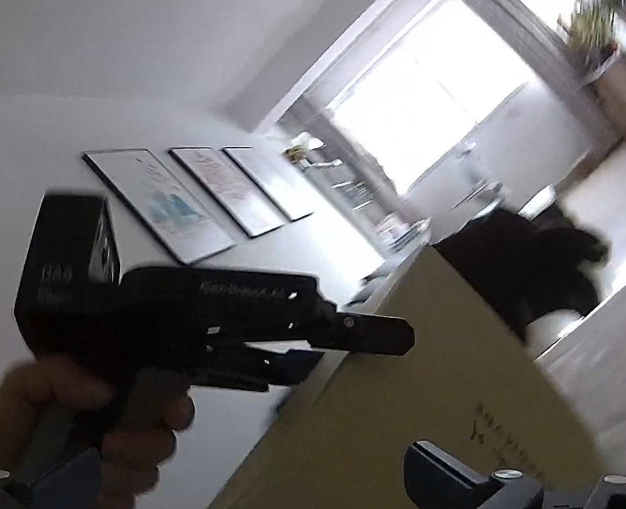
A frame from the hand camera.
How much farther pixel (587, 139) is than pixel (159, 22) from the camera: 176 centimetres.
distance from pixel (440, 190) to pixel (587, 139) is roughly 165 centimetres
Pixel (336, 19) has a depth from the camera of 389 centimetres.
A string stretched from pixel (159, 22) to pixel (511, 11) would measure 350 centimetres.
